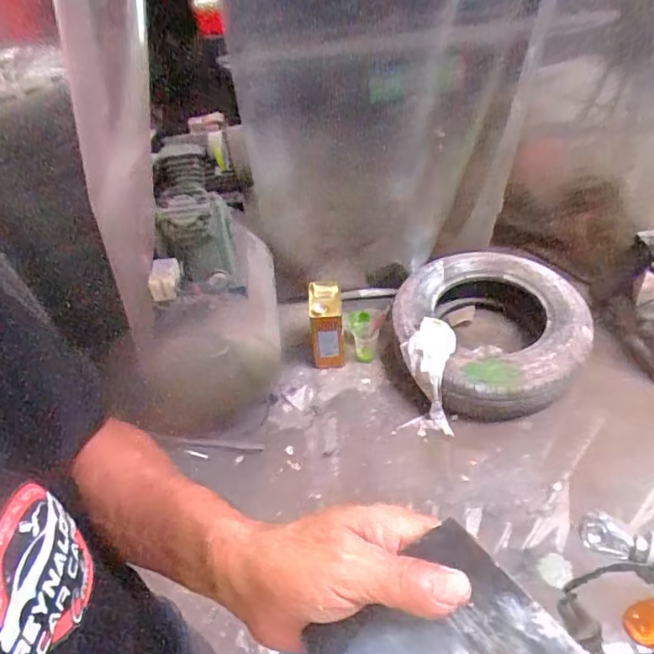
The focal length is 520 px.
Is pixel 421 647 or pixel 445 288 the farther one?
pixel 445 288

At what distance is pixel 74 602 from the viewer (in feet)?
0.861

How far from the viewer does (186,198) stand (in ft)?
3.849

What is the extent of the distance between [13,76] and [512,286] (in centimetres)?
159.8

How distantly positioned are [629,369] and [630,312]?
0.204 m

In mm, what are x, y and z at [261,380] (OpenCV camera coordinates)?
(-172, 141, 1376)

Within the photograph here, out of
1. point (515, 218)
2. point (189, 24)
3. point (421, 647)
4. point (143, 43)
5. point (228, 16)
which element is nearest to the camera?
point (421, 647)

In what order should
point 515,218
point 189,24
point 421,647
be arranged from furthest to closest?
point 515,218, point 189,24, point 421,647

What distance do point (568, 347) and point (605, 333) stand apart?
518 millimetres

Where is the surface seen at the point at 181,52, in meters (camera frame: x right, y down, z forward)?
(-0.432, -0.813, 1.545)

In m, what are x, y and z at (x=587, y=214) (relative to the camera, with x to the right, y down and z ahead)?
(1.007, -0.435, 2.020)

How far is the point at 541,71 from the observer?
6.508 feet

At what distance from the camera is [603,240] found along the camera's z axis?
2019 mm

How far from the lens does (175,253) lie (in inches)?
49.66

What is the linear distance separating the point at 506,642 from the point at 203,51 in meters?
1.548

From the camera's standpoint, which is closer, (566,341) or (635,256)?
(566,341)

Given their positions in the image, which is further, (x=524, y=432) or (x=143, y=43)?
(x=524, y=432)

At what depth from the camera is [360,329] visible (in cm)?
171.4

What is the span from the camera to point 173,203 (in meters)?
1.180

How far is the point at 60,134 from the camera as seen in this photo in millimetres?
1346

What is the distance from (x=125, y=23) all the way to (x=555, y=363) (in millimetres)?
1337

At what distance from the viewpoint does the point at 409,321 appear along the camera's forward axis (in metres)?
1.642

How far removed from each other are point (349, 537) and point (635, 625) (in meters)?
0.198
